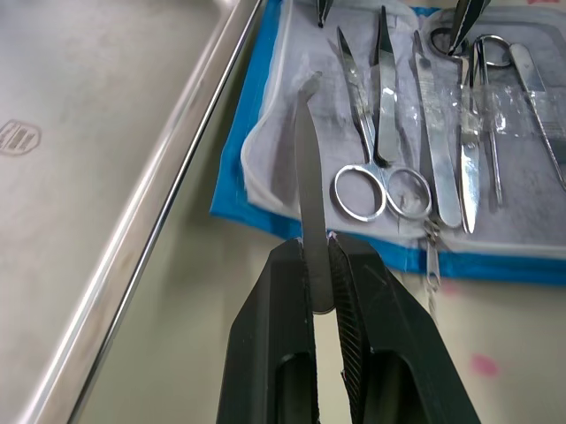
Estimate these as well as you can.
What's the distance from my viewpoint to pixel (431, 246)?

14.4 cm

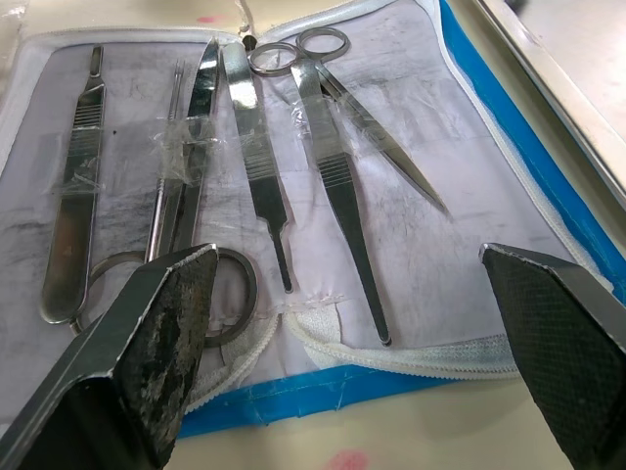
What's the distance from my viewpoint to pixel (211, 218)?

11.1 cm

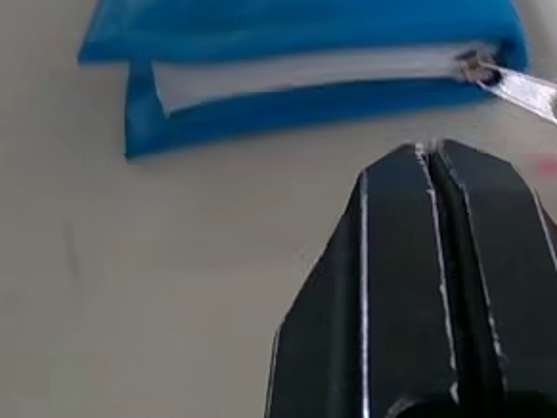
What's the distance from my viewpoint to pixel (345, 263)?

7.0 cm

